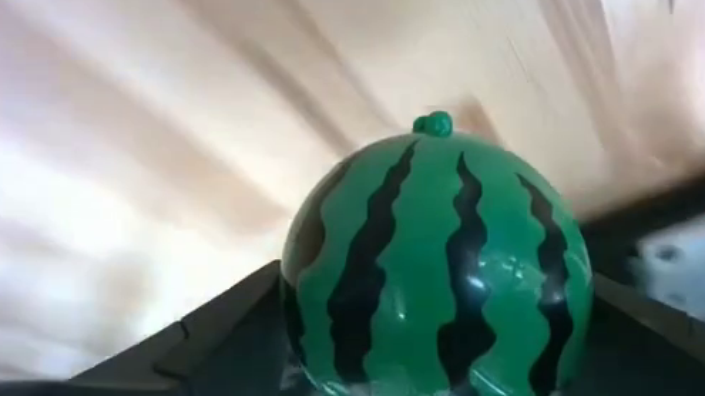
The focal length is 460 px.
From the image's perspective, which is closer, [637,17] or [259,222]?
[637,17]

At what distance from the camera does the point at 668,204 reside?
7.47 inches

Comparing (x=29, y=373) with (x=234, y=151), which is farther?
(x=29, y=373)

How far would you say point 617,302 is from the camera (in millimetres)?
79

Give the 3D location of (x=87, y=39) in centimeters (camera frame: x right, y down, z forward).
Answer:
(-7.2, -4.3, 13.2)

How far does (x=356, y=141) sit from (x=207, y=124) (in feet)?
0.165

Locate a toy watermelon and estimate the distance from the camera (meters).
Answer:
[432, 281], 0.069 meters

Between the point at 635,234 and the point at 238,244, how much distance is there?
0.571ft

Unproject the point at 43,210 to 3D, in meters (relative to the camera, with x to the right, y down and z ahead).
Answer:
(-0.118, 0.005, 0.185)

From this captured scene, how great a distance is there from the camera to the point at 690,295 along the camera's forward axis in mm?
217

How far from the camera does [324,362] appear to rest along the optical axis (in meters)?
0.078

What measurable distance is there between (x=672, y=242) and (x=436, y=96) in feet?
0.408

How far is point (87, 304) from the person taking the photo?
0.793 feet

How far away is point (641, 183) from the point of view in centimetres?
19.1

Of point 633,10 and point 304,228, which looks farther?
point 633,10

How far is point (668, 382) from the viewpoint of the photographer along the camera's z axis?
0.065 meters

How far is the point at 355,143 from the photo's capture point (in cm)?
16.6

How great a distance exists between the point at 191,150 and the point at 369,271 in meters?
0.113
